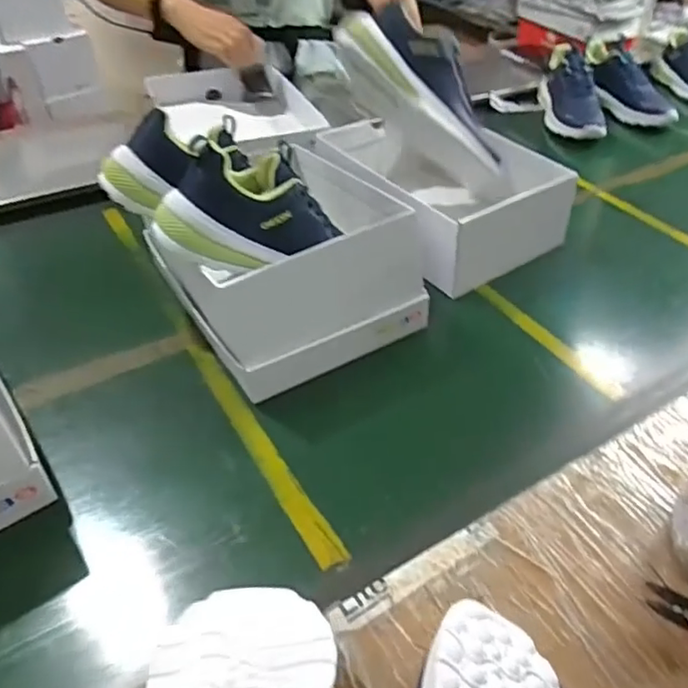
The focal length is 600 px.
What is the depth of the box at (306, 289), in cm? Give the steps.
Edge pixels: (195, 323), (412, 210)
True size parallel to the image plane ≈ 29.4 cm
Size in pixels = √((412 − 195)² + (323 − 210)²) = 245 px
Distance = focal length × true size ÷ size in pixels = 600 × 29.4 ÷ 245 = 72.0 cm
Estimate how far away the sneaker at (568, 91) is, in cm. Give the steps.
Edge pixels: (557, 44), (586, 140)
True size parallel to the image plane ≈ 20.3 cm
Size in pixels = √((586 − 557)² + (140 − 44)²) = 100 px
Distance = focal length × true size ÷ size in pixels = 600 × 20.3 ÷ 100 = 121.8 cm
